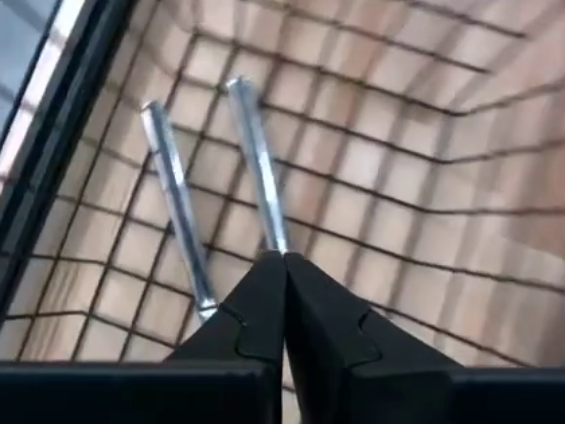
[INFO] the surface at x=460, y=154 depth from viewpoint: 249 mm
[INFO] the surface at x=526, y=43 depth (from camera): 257 mm
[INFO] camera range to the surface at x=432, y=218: 245 mm
